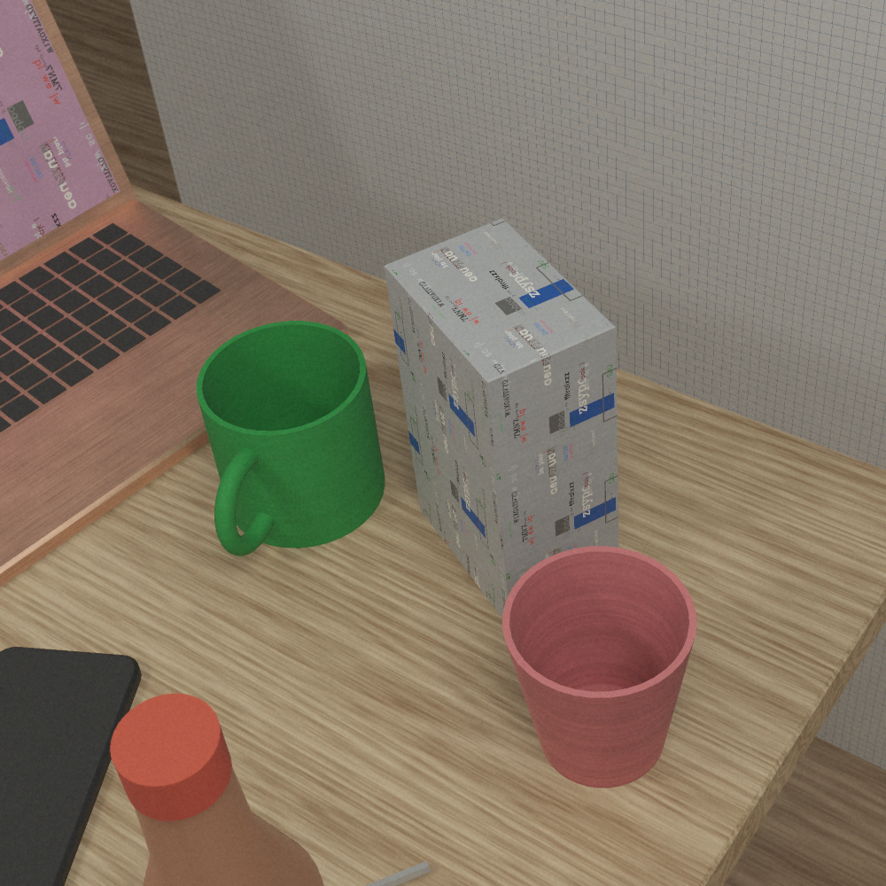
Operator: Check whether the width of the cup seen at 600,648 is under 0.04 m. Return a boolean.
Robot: False
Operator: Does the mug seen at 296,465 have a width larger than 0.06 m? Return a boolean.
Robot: True
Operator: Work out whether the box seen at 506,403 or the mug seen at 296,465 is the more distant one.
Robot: The mug
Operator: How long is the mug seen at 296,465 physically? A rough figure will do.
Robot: Roughly 0.12 m
